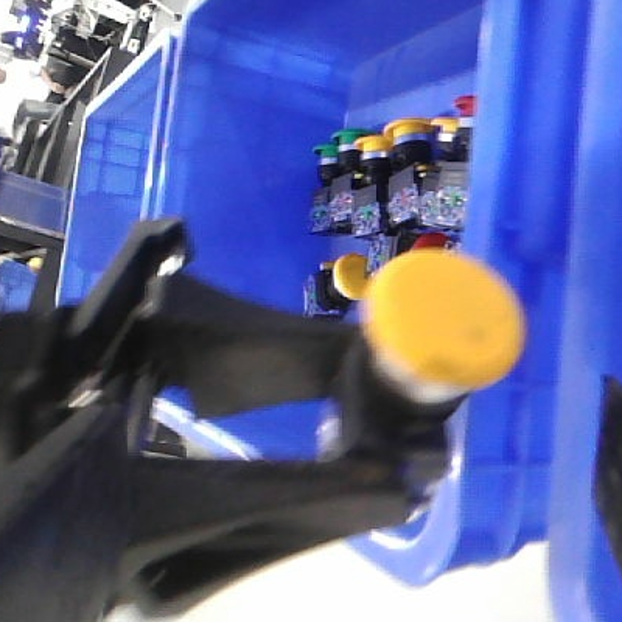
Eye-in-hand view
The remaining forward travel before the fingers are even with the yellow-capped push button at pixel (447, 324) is 0.06m.
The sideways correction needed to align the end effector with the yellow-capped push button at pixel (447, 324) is 0.02m right.
